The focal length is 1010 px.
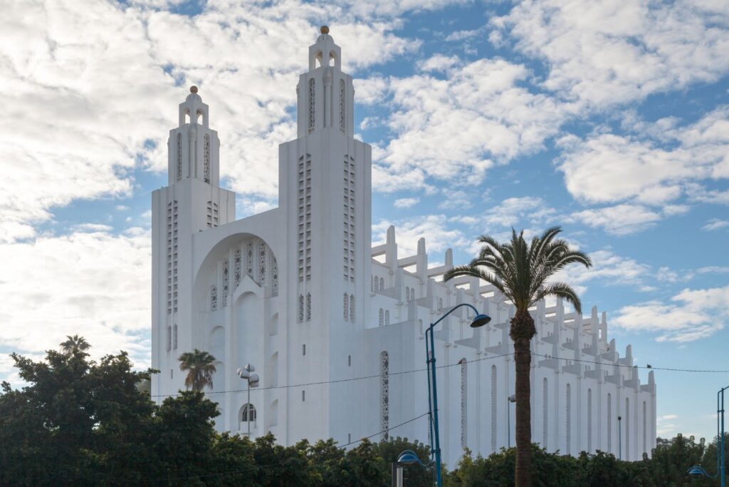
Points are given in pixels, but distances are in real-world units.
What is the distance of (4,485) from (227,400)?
29241mm

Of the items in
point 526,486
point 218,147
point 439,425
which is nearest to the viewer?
point 526,486

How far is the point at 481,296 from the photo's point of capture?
258 ft

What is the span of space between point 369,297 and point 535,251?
28.3 m

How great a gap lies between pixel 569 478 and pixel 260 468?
14.0 meters

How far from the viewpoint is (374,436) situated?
56031 mm

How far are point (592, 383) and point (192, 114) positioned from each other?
36.4 meters

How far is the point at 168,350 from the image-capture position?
2574 inches

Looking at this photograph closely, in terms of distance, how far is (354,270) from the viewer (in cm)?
5806

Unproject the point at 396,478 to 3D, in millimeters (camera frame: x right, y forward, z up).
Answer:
(795, 25234, -5878)

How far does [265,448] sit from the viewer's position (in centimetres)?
3831

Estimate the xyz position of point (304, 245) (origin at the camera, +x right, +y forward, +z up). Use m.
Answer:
(-3.47, 57.94, -0.12)

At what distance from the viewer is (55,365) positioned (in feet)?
113

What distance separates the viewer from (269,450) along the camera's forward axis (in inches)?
1501

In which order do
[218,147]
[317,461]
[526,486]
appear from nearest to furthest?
1. [526,486]
2. [317,461]
3. [218,147]

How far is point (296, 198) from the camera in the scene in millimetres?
58750

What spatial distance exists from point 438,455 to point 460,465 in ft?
54.1

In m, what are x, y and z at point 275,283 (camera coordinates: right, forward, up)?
(-5.39, 61.12, -2.42)

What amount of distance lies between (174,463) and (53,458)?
406 cm

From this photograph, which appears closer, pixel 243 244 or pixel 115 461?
pixel 115 461

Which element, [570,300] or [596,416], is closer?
[570,300]

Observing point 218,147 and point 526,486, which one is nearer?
point 526,486

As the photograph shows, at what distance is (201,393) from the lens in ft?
117
